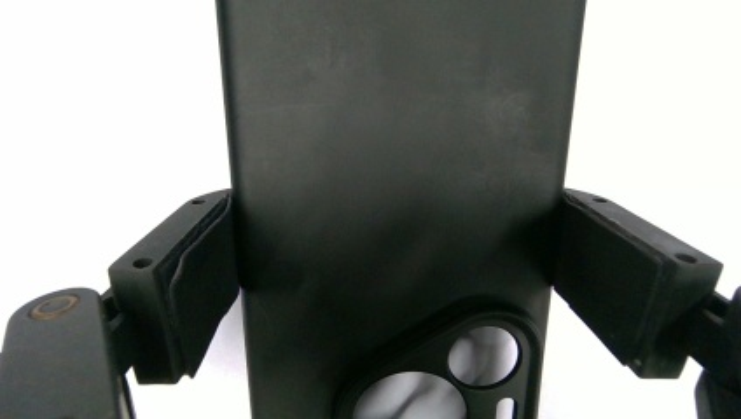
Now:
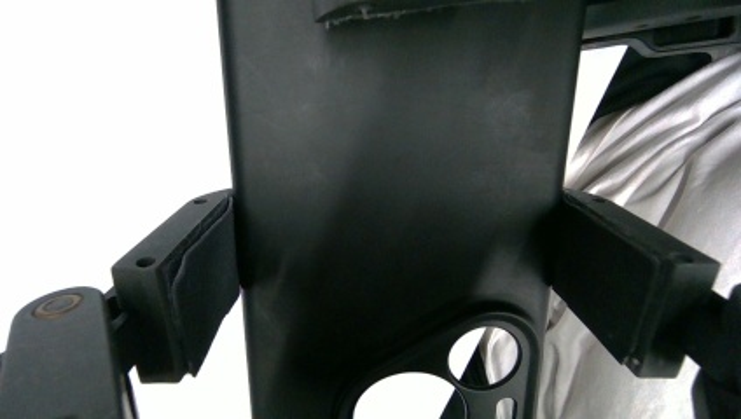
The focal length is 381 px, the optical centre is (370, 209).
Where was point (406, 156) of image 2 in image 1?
moved
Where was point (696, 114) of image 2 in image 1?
out of view
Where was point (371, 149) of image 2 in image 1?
moved
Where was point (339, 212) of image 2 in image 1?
moved
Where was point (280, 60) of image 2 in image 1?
moved
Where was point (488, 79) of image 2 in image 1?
moved
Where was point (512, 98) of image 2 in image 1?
moved
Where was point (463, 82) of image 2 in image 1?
moved
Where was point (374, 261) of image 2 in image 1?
moved
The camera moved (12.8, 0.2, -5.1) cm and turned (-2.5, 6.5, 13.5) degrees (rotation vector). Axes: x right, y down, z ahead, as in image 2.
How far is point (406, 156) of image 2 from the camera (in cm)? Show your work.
In image 1: it moved, so can't triangulate
Depth by eye ≈ 7.8 cm
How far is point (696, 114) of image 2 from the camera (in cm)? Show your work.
In image 1: out of view, so can't triangulate
Depth by eye ≈ 26.5 cm
